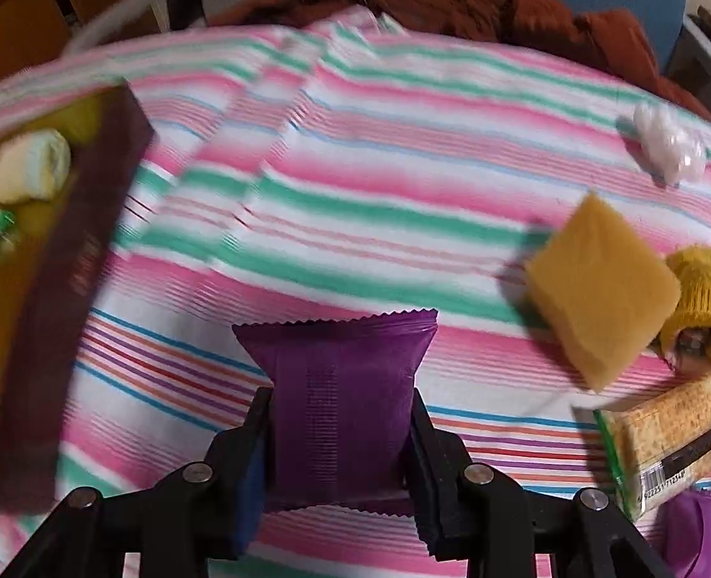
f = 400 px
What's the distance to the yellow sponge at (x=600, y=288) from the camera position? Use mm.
Its depth is about 139 mm.
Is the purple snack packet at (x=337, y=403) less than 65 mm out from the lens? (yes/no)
No
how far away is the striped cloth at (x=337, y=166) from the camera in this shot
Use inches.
About 8.9 in from the camera.
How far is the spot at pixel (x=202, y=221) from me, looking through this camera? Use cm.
Maybe 20.6 cm.
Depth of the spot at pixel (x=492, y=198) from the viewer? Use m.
I'd estimate 0.211 m.
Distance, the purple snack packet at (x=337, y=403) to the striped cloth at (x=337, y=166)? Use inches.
6.4 in or so.
